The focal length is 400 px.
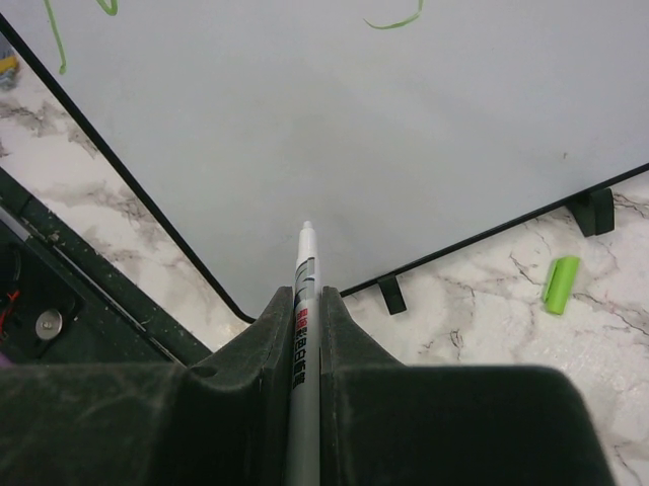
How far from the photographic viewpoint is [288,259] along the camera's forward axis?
27.5cm

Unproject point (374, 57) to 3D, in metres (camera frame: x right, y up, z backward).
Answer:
(0.026, 0.102, -0.215)

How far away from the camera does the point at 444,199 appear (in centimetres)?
26.5

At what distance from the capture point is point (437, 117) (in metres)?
0.236

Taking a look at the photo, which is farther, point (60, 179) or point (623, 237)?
point (60, 179)

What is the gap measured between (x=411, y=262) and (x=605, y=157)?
0.146m

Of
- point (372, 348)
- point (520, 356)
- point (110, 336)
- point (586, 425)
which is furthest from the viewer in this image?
point (110, 336)

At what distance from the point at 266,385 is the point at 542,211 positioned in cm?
26.5

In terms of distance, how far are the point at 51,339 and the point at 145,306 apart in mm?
100

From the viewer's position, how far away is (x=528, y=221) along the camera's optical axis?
0.982 ft

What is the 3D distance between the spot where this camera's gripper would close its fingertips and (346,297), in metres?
0.171

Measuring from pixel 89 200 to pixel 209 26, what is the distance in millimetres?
283

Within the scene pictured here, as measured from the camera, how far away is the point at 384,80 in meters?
0.222

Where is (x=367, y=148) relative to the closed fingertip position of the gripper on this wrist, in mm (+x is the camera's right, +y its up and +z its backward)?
(30, 78, -92)

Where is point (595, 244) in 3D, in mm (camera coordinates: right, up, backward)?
(194, 1, -284)

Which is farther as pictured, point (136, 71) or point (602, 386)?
point (602, 386)

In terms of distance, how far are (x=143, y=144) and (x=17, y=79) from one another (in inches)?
15.59

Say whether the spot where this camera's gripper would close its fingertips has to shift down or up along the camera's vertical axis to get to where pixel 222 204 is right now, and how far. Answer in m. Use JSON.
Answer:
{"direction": "up", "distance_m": 0.045}

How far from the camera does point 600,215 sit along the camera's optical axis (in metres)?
0.263

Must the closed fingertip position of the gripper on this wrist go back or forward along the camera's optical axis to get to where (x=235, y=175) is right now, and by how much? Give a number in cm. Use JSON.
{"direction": "forward", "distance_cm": 9.2}

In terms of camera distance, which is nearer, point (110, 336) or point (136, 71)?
point (136, 71)

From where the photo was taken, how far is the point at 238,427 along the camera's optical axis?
5.4cm

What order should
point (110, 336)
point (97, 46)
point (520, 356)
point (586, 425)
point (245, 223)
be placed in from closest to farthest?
point (586, 425) → point (97, 46) → point (245, 223) → point (520, 356) → point (110, 336)

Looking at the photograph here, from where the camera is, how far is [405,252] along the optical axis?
11.17 inches

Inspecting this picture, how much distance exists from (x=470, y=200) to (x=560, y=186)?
0.211 feet

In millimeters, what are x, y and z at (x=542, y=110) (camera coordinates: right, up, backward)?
(131, 82, -241)

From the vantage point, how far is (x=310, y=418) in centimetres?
9.1
